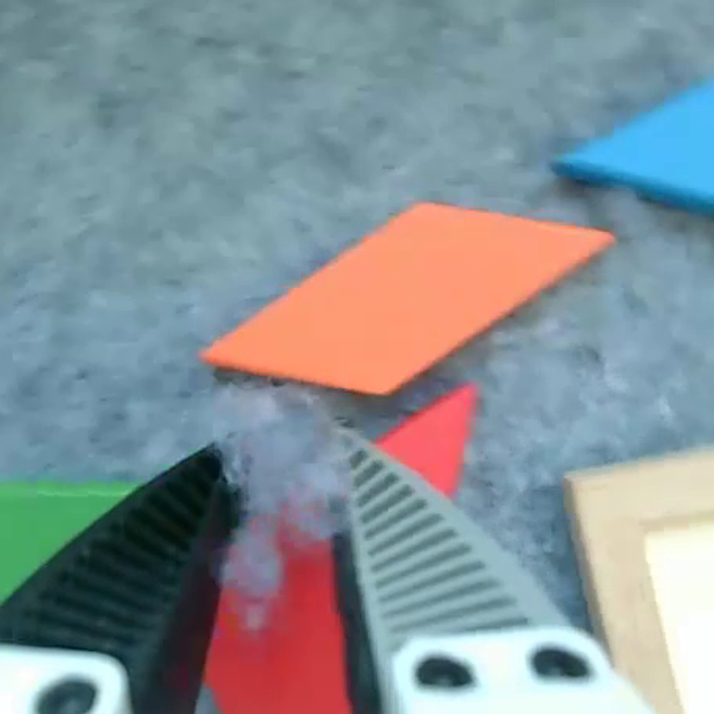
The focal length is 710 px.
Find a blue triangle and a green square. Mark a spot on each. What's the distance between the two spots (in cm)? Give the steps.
Blue triangle: pixel (703, 151), depth: about 11.9 cm
Green square: pixel (24, 550), depth: about 12.8 cm
Difference in the image plane: about 13.6 cm
Depth difference = 12.8 - 11.9 = 0.9 cm
Straight-line distance = sqrt(difference in the image plane^2 + depth difference^2) = sqrt(13.6^2 + 0.9^2) = 13.6 cm
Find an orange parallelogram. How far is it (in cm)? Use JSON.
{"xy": [414, 295], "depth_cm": 12.2}
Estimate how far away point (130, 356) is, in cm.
13.7
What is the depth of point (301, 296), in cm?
12.5
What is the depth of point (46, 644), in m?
0.080
